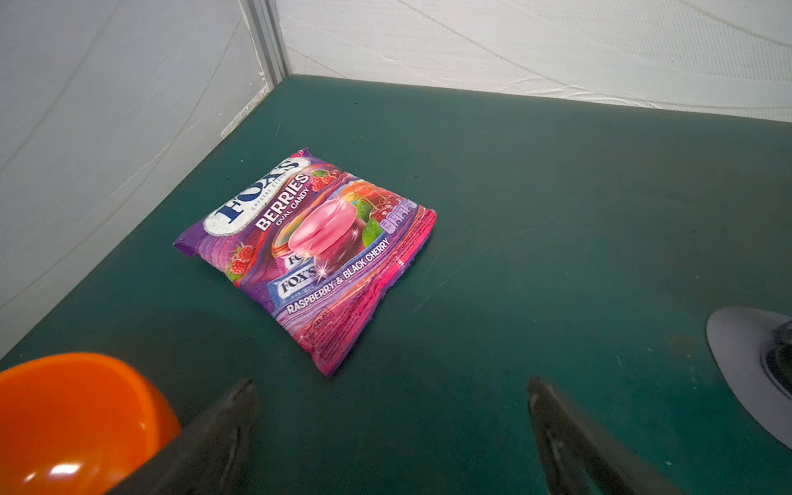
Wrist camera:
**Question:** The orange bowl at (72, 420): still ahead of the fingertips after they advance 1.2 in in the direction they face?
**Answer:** no

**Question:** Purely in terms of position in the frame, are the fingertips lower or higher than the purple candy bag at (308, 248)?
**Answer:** lower

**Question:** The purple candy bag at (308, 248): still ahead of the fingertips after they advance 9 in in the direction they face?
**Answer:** no

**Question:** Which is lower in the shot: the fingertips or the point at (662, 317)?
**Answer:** the fingertips

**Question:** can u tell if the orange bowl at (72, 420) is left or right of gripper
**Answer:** left

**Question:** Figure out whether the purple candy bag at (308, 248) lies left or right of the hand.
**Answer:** left

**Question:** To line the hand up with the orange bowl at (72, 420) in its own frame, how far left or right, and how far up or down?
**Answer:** 5.4 in left and 1.3 in down

